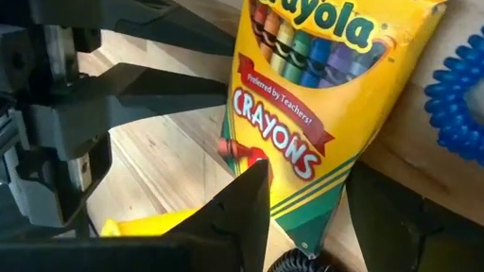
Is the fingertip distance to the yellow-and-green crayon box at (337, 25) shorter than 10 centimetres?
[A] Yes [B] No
[A] Yes

